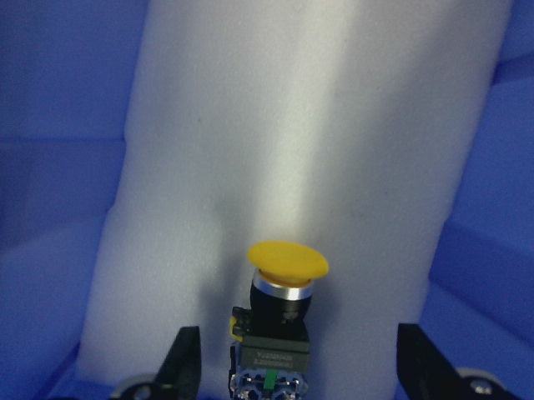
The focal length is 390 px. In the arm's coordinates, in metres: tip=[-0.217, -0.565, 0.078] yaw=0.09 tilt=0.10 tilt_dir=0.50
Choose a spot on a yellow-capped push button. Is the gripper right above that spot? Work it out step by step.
Yellow-capped push button: pixel (284, 308)
Spot straight below the gripper: (290, 321)
Gap right in the image ≈ -0.003 m
Gap up in the image ≈ 0.006 m
Image right, in the arm's axes = (cos(yaw), sin(yaw)) = (cos(0.09), sin(0.09)) = (0.996, 0.090)
Image up, in the arm's axes = (-sin(yaw), cos(yaw)) = (-0.090, 0.996)
Move = gap right * image right + gap up * image up = -0.003 * (0.996, 0.090) + 0.006 * (-0.090, 0.996) = (-0.004, 0.006) m
Target = tip + move = (-0.217, -0.565) + (-0.004, 0.006) = (-0.221, -0.559) m
Length of the move = sqrt((-0.004)^2 + 0.006^2) = 0.007 m
Lined up (within 0.02 m)? 0.007 < 0.02, so yes
